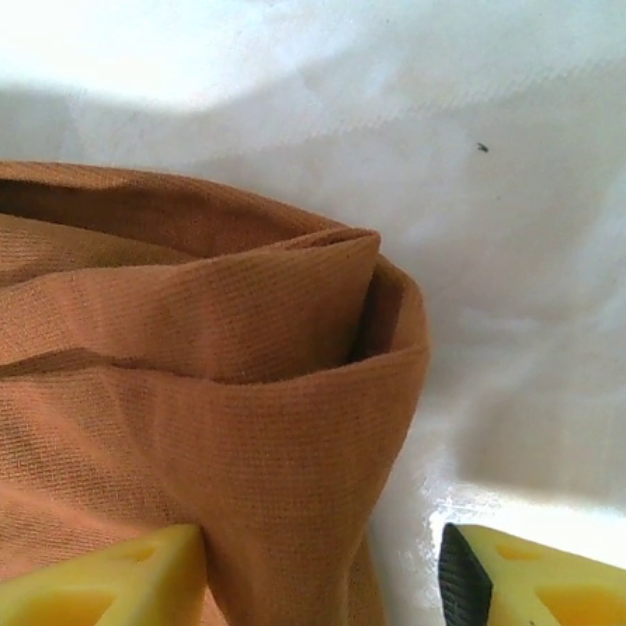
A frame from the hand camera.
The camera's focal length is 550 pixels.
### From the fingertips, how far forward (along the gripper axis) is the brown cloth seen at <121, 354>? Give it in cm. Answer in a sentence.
The axial distance from the jaws to the brown cloth seen at <121, 354> is 1.8 centimeters.

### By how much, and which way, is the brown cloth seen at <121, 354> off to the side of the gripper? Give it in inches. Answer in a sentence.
Lining my fingers up with the brown cloth seen at <121, 354> takes a sideways move of 1.4 inches to the left.

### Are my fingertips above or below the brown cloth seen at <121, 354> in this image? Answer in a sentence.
In the image, the fingertips are below the brown cloth seen at <121, 354>.

